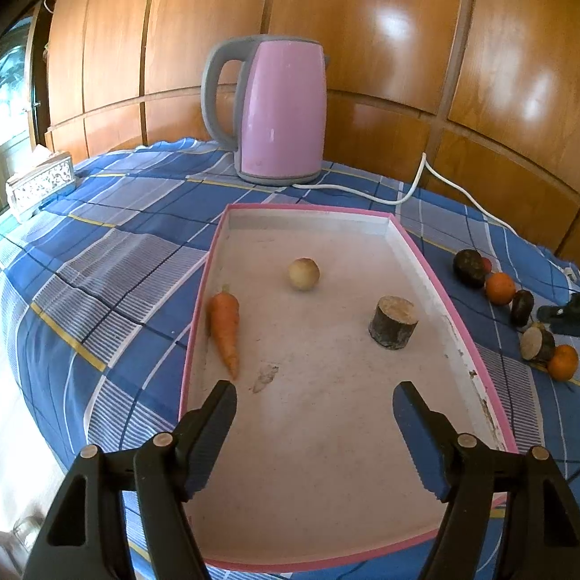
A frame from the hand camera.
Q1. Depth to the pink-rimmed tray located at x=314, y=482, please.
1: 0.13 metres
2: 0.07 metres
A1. 1

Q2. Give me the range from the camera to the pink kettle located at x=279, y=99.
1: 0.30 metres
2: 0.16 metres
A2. 1

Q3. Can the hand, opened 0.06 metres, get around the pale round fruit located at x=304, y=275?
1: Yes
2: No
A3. 1

